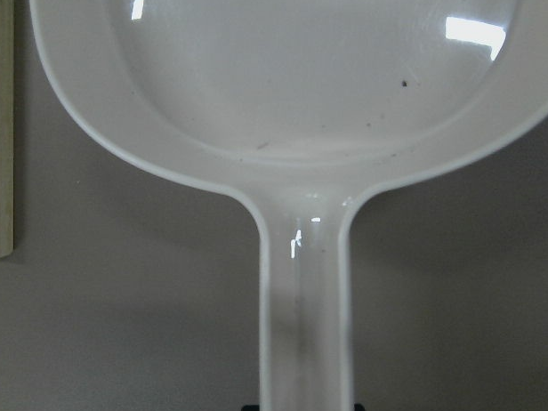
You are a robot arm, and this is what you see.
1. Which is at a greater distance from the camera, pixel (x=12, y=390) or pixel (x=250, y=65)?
Pixel (x=12, y=390).
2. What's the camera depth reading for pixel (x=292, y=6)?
The depth is 198mm.
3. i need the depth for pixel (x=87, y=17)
191mm from the camera.
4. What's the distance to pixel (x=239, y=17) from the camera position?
202mm or so.
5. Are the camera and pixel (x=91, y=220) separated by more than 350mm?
nope
